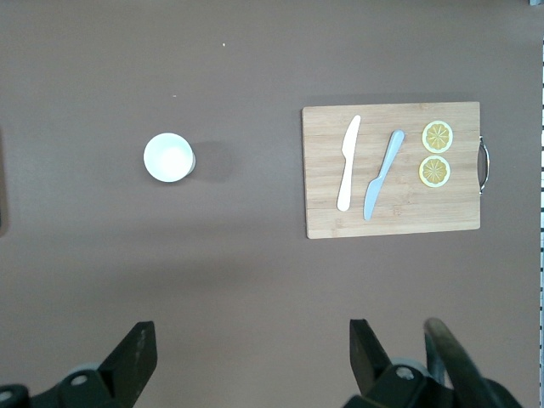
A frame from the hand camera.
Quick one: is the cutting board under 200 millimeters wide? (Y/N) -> N.
